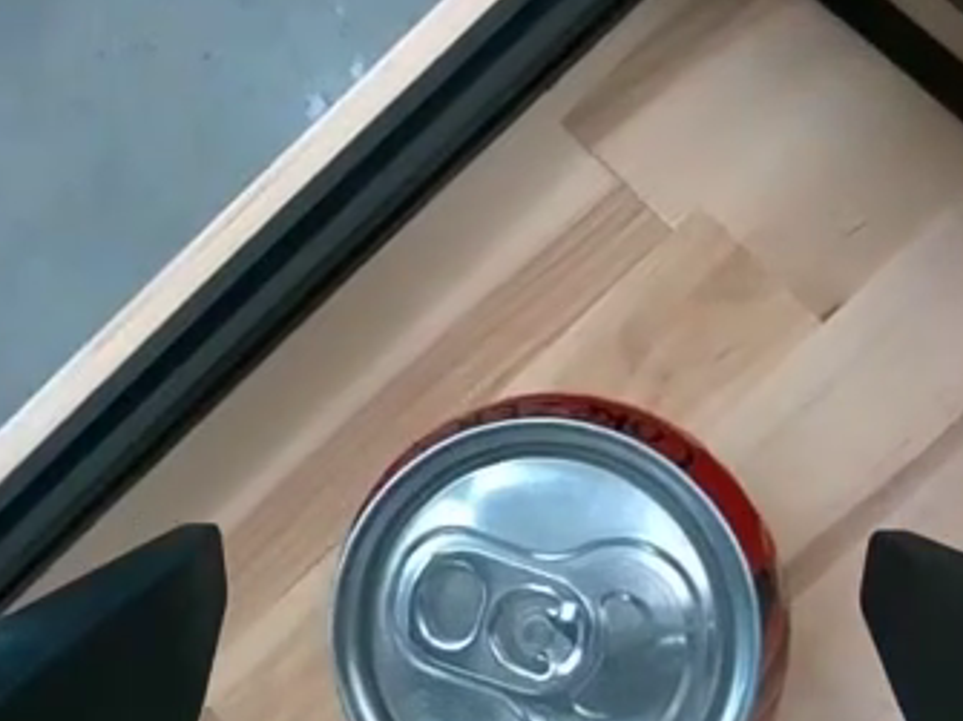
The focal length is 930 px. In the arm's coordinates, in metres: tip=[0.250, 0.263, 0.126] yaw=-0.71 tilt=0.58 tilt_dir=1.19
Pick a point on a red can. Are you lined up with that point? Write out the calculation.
Red can: at (538, 633)
Going straight down, the gripper lands at: (554, 568)
Offset right in the image: about -0.003 m
Offset up in the image: about -0.008 m
Image right, in the arm's axes = (cos(yaw), sin(yaw)) = (cos(-0.71), sin(-0.71)) = (0.758, -0.652)
Image up, in the arm's axes = (-sin(yaw), cos(yaw)) = (0.652, 0.758)
Move = offset right * image right + offset up * image up = -0.003 * (0.758, -0.652) + (-0.008) * (0.652, 0.758) = (-0.007, -0.004) m
Goal = tip + move = (0.250, 0.263) + (-0.007, -0.004) = (0.243, 0.259) m
Distance to move = sqrt((-0.007)^2 + (-0.004)^2) = 0.008 m
Lined up (within 0.02 m)? 0.008 < 0.02, so yes
